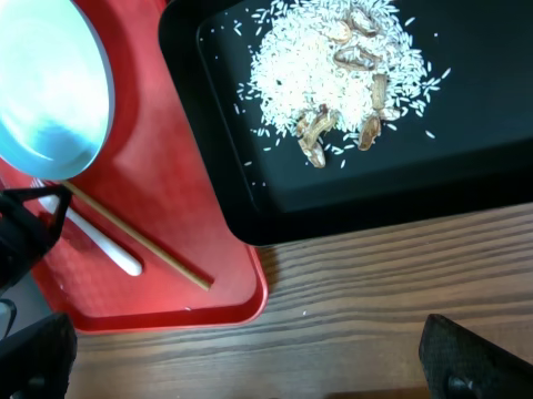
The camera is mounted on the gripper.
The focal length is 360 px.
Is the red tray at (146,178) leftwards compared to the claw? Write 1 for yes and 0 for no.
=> 1
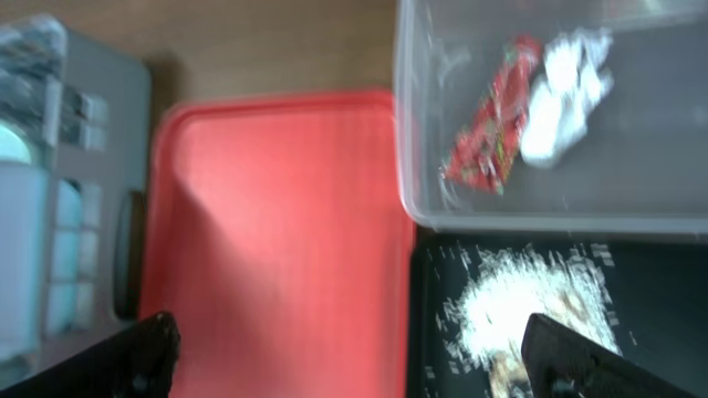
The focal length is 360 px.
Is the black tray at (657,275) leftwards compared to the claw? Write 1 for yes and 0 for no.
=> 0
